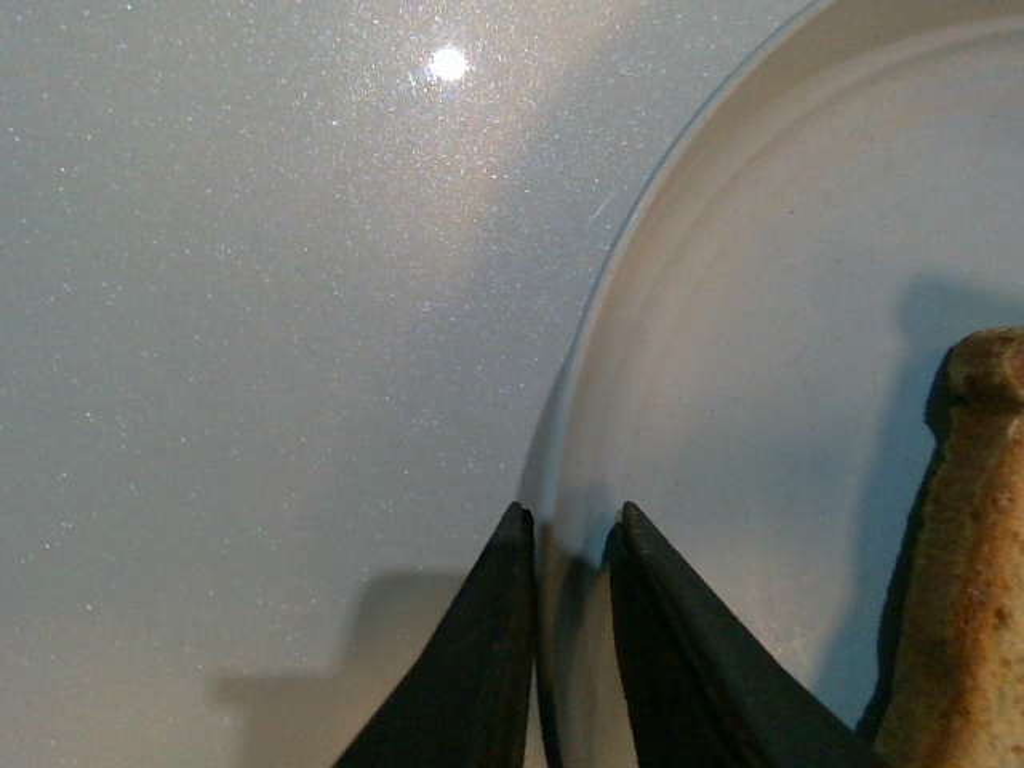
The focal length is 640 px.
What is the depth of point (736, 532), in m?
0.103
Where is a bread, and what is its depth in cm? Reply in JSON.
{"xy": [954, 712], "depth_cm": 9.0}
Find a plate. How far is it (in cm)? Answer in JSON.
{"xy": [826, 231], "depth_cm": 10.6}
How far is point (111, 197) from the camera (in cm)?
9.7
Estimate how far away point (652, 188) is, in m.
0.101
